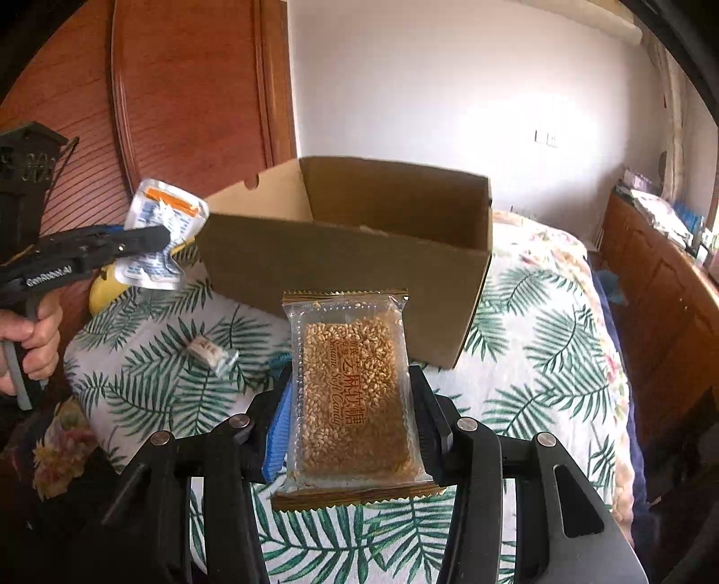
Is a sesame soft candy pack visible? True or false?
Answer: true
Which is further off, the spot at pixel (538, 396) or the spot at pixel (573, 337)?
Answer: the spot at pixel (573, 337)
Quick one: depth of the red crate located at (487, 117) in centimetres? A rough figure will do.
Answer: red crate not found
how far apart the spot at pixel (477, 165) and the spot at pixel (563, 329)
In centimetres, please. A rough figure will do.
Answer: 181 cm
